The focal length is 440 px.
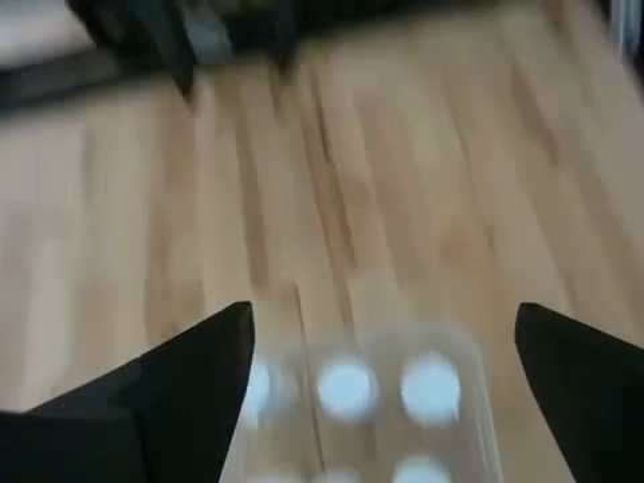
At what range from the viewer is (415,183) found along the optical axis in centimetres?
43.4

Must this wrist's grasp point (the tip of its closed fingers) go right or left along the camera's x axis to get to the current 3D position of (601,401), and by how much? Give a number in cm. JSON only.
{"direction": "right", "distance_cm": 3.3}

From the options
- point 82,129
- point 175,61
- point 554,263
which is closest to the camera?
point 175,61

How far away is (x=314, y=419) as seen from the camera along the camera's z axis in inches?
14.39

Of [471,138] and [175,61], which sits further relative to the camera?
[471,138]

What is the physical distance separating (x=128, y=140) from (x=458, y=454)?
0.48 meters

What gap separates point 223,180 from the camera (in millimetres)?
476

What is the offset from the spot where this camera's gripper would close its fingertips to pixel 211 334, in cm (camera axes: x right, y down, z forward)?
(-3.8, -0.2, -2.3)

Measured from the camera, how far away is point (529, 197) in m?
0.41

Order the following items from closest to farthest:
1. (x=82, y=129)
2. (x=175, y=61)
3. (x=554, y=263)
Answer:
1. (x=175, y=61)
2. (x=554, y=263)
3. (x=82, y=129)

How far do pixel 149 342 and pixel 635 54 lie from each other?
1.926 feet

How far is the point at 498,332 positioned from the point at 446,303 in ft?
0.16

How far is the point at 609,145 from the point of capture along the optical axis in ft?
1.35

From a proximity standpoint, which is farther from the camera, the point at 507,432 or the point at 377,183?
the point at 377,183

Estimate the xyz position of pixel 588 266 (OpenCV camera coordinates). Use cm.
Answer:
(23.8, 2.2, 37.3)

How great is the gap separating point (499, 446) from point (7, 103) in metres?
0.69

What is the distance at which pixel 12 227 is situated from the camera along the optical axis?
0.50m

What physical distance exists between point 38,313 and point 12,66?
367 millimetres

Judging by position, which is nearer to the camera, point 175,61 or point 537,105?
point 175,61

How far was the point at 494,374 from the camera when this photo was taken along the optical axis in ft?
1.16

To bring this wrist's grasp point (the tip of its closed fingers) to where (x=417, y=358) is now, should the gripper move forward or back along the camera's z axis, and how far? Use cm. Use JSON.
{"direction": "forward", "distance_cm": 26.0}

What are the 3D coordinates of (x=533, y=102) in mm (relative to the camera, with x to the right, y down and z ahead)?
(224, -147, 446)

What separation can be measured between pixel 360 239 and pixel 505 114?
20.5 cm

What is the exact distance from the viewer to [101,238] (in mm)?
474

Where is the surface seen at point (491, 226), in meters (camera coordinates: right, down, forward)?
(0.161, -0.015, 0.403)

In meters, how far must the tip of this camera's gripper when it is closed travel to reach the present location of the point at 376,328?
0.28

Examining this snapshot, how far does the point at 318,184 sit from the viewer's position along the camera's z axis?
0.45 meters
